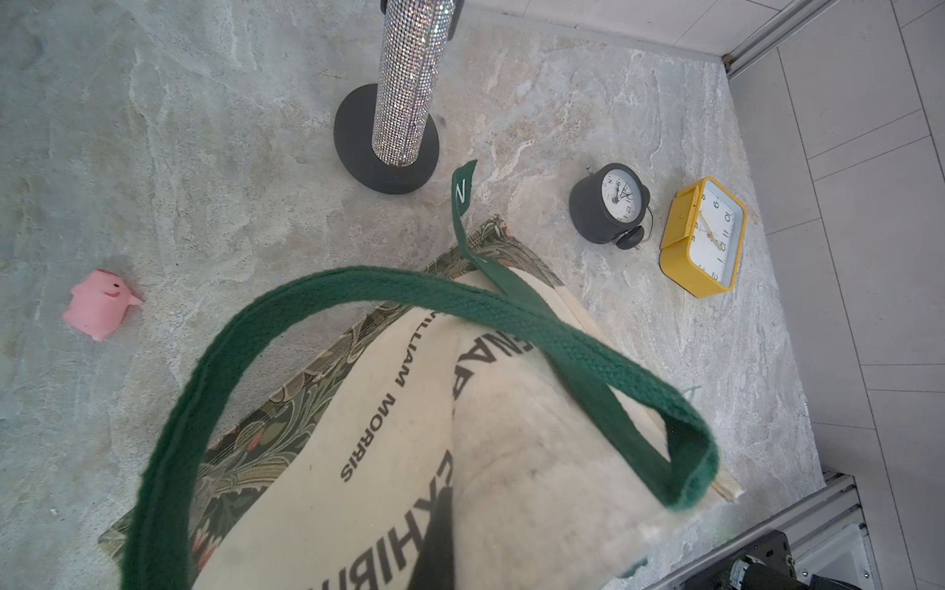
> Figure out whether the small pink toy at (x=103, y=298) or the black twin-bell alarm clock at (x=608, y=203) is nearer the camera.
small pink toy
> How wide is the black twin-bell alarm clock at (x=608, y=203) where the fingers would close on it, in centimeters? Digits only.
9.5
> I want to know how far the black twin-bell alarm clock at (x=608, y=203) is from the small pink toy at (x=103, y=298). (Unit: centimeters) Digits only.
49.7
